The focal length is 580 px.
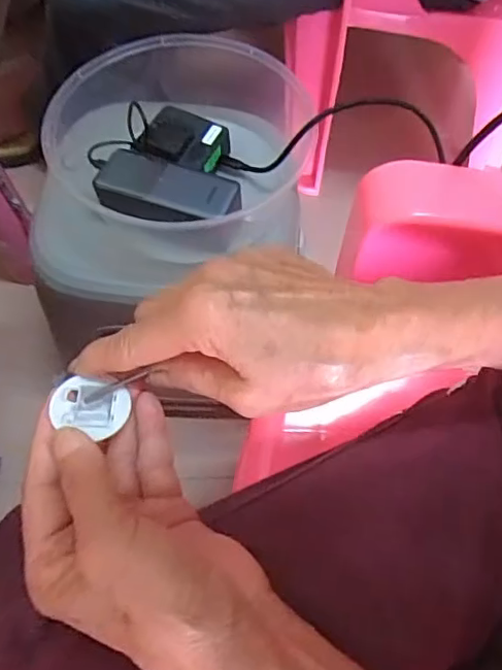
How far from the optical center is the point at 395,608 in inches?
11.23

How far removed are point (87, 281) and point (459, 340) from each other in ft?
1.33

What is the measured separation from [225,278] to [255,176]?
382mm

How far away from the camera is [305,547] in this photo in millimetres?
297

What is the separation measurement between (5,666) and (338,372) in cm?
18.3

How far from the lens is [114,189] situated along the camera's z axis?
542mm

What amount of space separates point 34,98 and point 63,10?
1.163 ft

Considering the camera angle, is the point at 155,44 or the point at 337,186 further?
the point at 337,186

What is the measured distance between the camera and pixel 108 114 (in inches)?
24.60

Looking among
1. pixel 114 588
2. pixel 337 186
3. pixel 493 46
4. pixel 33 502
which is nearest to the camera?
pixel 114 588

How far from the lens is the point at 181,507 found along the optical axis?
0.913 feet

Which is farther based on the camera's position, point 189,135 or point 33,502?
point 189,135

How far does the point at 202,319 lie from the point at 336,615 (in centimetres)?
16.1

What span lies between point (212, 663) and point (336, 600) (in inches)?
3.60

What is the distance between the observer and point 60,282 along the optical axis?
56.3cm

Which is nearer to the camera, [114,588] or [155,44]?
[114,588]

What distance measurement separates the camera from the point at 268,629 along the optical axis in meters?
0.23

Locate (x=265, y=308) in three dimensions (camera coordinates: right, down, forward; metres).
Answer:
(0.007, -0.011, 0.231)

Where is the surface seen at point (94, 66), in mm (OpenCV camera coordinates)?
(-149, -262, 565)

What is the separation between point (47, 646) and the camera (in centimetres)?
26.3

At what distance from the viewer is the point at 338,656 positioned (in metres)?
0.24

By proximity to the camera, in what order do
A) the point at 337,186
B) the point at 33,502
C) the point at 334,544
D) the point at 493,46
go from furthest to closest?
the point at 337,186, the point at 493,46, the point at 334,544, the point at 33,502

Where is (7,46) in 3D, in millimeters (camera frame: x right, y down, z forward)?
(-452, -548, 1118)
